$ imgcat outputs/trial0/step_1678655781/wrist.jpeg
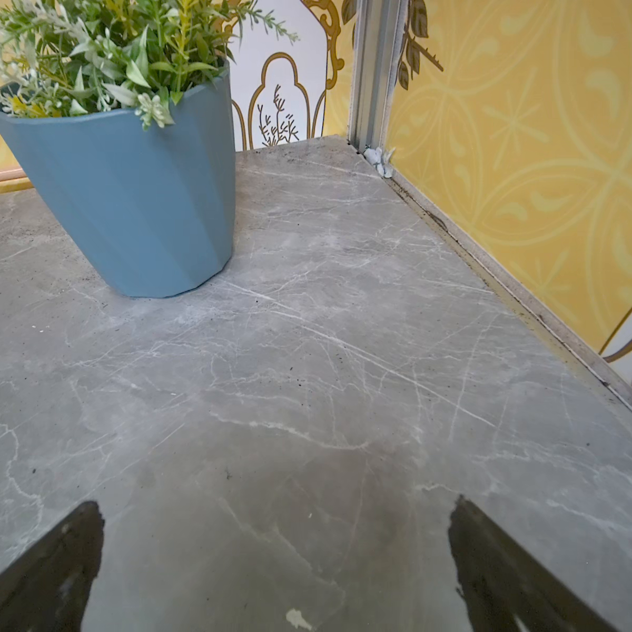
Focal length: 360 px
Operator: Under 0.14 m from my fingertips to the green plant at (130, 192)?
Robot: No
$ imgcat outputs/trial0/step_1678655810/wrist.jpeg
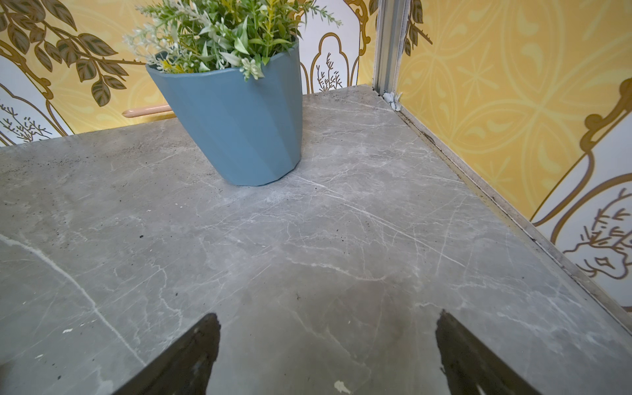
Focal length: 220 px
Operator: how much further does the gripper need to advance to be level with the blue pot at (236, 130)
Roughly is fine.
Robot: 0.15 m
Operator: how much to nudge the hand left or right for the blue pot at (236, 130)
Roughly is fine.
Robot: 0.08 m left
